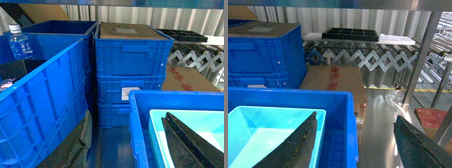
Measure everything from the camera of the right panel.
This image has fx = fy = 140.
extra camera distance the metal post at (x=418, y=56) compared to the spot at pixel (x=336, y=106) = 33.2 cm
the tub at (x=259, y=130) range from camera = 53.2 cm
camera-to-spot at pixel (x=339, y=97) distance = 47.1 cm
the red box at (x=429, y=117) observed depth = 96.8 cm
the spot at pixel (x=397, y=21)-the spot at pixel (x=376, y=63) closer to camera = the spot at pixel (x=376, y=63)
farther from viewpoint the spot at pixel (x=311, y=42) vs the spot at pixel (x=354, y=26) = the spot at pixel (x=354, y=26)
the spot at pixel (x=330, y=54) depth value = 105.6 cm
dist the spot at pixel (x=339, y=97) to the metal post at (x=418, y=56) = 61.7 cm
